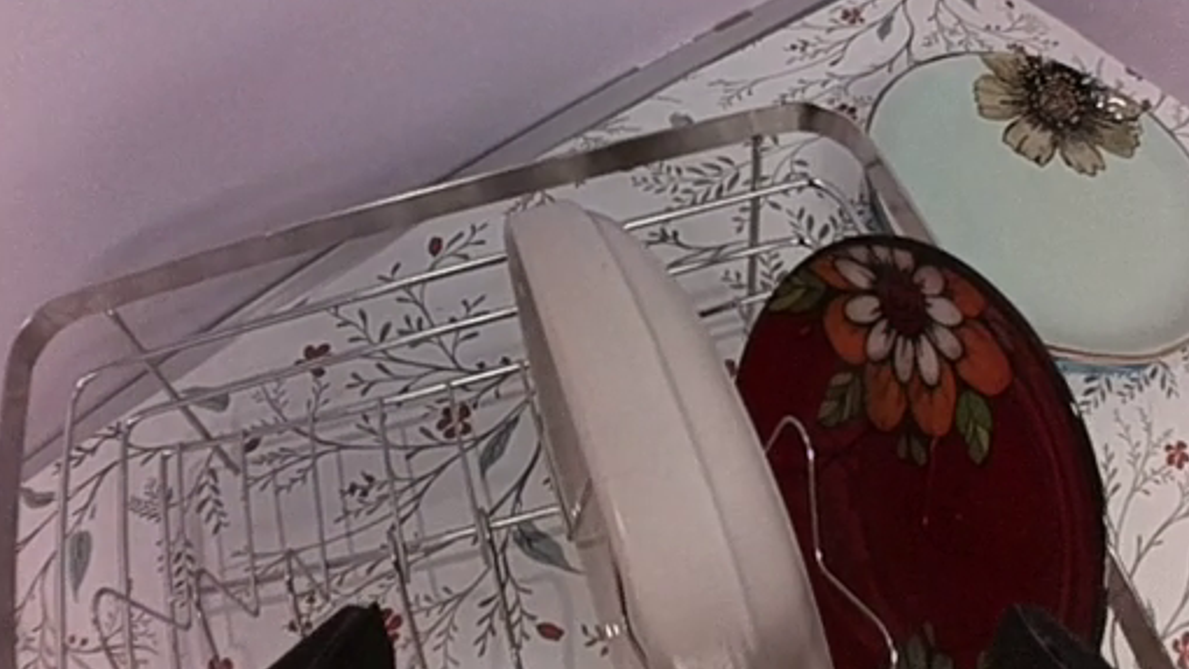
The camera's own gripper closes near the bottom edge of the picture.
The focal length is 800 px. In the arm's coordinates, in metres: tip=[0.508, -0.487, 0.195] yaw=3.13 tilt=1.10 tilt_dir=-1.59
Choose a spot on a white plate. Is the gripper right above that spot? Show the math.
White plate: pixel (681, 532)
Spot straight below the gripper: (689, 654)
Gap right in the image ≈ -0.001 m
Gap up in the image ≈ 0.015 m
Image right, in the arm's axes = (cos(yaw), sin(yaw)) = (cos(3.13), sin(3.13)) = (-1.000, 0.012)
Image up, in the arm's axes = (-sin(yaw), cos(yaw)) = (-0.012, -1.000)
Move = gap right × image right + gap up × image up = -0.001 × (-1.000, 0.012) + 0.015 × (-0.012, -1.000) = (0.001, -0.015) m
Goal = tip + move = (0.508, -0.487) + (0.001, -0.015) = (0.509, -0.502) m
Distance to move = √(0.001² + (-0.015)²) = 0.015 m
Lined up (within 0.02 m)? 0.015 < 0.02, so yes
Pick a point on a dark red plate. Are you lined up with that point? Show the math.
Dark red plate: pixel (961, 490)
Spot straight below the gripper: (689, 654)
Gap right in the image ≈ 0.072 m
Gap up in the image ≈ 0.052 m
Image right, in the arm's axes = (cos(yaw), sin(yaw)) = (cos(3.13), sin(3.13)) = (-1.000, 0.012)
Image up, in the arm's axes = (-sin(yaw), cos(yaw)) = (-0.012, -1.000)
Move = gap right × image right + gap up × image up = 0.072 × (-1.000, 0.012) + 0.052 × (-0.012, -1.000) = (-0.073, -0.051) m
Goal = tip + move = (0.508, -0.487) + (-0.073, -0.051) = (0.435, -0.538) m
Distance to move = √((-0.073)² + (-0.051)²) = 0.089 m
Lined up (within 0.02 m)? 0.089 ≥ 0.02, so no
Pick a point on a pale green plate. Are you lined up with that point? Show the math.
Pale green plate: pixel (1110, 257)
Spot straight below the gripper: (689, 654)
Gap right in the image ≈ 0.208 m
Gap up in the image ≈ 0.194 m
Image right, in the arm's axes = (cos(yaw), sin(yaw)) = (cos(3.13), sin(3.13)) = (-1.000, 0.012)
Image up, in the arm's axes = (-sin(yaw), cos(yaw)) = (-0.012, -1.000)
Move = gap right × image right + gap up × image up = 0.208 × (-1.000, 0.012) + 0.194 × (-0.012, -1.000) = (-0.210, -0.192) m
Goal = tip + move = (0.508, -0.487) + (-0.210, -0.192) = (0.298, -0.679) m
Distance to move = √((-0.210)² + (-0.192)²) = 0.285 m
Lined up (within 0.02 m)? 0.285 ≥ 0.02, so no
